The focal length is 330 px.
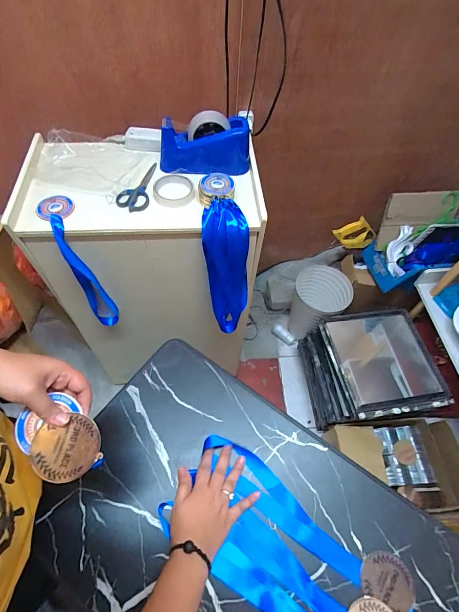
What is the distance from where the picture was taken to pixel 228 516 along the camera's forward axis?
494 mm

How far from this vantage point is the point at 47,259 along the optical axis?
750 millimetres

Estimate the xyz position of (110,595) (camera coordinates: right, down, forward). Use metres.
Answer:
(-0.168, 0.409, 0.462)

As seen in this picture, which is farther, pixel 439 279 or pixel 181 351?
pixel 439 279

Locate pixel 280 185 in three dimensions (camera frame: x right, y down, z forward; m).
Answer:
(0.195, -0.460, 1.253)

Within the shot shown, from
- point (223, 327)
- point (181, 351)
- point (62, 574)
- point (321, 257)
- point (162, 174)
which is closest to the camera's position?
point (62, 574)

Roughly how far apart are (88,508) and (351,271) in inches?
45.48

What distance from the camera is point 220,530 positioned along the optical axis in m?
0.475

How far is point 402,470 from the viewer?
1.121 m

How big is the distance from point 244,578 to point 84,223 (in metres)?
0.716

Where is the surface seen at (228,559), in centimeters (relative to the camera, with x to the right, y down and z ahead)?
(-0.1, 37.6, 48.6)

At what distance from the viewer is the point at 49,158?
804mm

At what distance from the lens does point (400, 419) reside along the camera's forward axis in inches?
45.12

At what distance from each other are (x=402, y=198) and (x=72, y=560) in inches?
51.33

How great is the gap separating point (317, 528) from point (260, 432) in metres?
0.164

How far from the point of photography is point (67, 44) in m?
0.905

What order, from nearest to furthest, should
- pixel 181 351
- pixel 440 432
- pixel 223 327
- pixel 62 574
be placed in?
pixel 62 574
pixel 181 351
pixel 223 327
pixel 440 432

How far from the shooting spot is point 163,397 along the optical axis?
0.618 metres

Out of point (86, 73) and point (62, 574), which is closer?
point (62, 574)

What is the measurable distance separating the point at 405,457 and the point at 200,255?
38.61 inches

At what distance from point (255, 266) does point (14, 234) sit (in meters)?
0.526

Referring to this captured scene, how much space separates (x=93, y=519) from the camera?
51.5 cm

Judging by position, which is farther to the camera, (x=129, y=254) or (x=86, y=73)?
(x=86, y=73)
